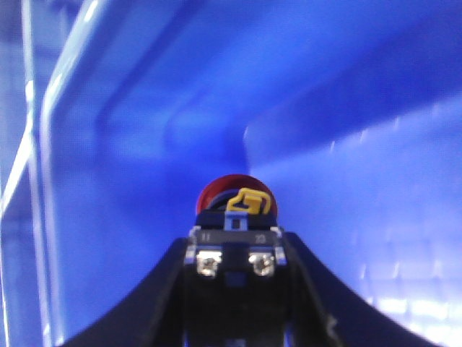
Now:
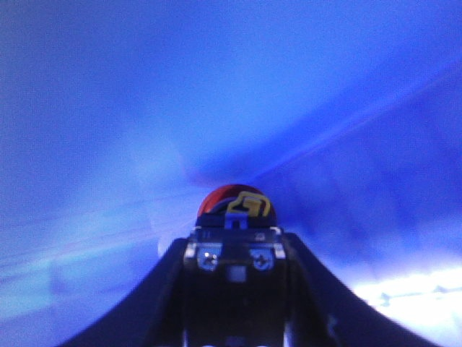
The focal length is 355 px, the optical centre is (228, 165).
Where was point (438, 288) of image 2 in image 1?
out of view
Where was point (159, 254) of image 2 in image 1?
[249, 134]
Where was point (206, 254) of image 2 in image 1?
moved
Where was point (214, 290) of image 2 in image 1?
on the gripper
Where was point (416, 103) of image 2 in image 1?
out of view
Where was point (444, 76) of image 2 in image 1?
out of view
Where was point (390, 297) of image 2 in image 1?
out of view
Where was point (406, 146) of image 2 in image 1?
out of view
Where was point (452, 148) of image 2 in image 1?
out of view
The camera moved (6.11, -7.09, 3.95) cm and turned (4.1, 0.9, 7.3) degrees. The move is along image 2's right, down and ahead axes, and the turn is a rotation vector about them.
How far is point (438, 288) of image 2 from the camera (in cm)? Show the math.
Match in image 1: out of view, so can't triangulate
Depth by eye ≈ 12.1 cm
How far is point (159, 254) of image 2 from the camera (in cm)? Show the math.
Match in image 1: (249, 134)
Lens distortion: small
Without the rotation = (249, 134) rotated by (-4.1, -0.9, -7.3) degrees = (241, 157)
Parallax in y = 157 - 254 = -97 px
Pixels from centre = 157 - 165 = -8 px
Depth = (focal length × move down - pixels from centre × move ahead) / parallax = (355 × (-7.09) - (-8) × 3.95) / (-97) = (-2516.95 - (-31.6)) / (-97) = -2485.35 / (-97) = 25.6 cm
